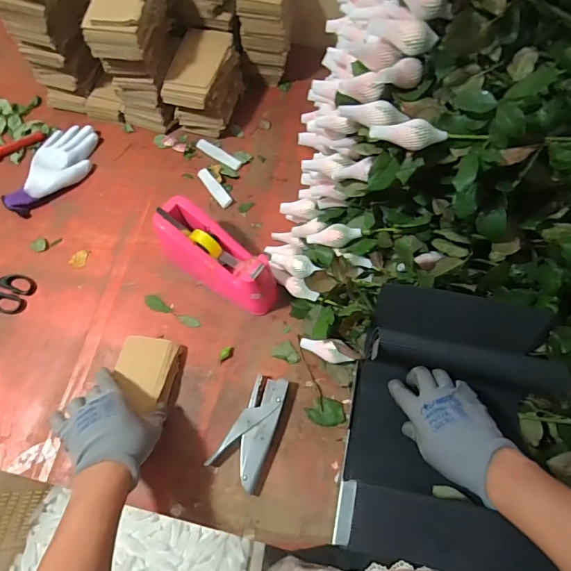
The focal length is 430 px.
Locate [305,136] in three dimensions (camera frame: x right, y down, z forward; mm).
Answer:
(29, -211, 613)

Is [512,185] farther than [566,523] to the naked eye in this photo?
Yes

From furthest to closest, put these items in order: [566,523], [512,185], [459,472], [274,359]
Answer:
[274,359] → [512,185] → [459,472] → [566,523]

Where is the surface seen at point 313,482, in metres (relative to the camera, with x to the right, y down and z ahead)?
(0.039, 0.271, 0.594)

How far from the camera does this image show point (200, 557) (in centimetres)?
112.2

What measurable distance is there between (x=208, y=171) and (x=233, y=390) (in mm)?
397

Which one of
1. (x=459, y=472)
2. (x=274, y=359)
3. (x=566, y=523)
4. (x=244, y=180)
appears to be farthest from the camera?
(x=244, y=180)

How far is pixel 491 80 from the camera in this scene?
1.696 feet

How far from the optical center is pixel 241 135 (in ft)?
2.752

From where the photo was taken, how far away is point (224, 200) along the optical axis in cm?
76.4

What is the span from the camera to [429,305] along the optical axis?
2.185 ft

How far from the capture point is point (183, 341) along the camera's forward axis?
0.672m

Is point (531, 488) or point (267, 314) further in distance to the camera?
point (267, 314)

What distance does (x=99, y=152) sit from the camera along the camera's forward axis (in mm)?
801

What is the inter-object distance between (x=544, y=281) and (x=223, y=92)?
606 millimetres

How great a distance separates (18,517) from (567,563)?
1.242 metres

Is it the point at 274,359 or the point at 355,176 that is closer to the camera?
the point at 355,176

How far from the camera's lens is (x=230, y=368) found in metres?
0.653

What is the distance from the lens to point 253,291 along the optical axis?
0.615 metres

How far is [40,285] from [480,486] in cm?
68.0

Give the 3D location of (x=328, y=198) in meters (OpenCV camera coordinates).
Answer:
(0.067, -0.137, 0.681)

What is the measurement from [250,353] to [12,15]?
2.125 feet

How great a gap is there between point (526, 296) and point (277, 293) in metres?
0.348
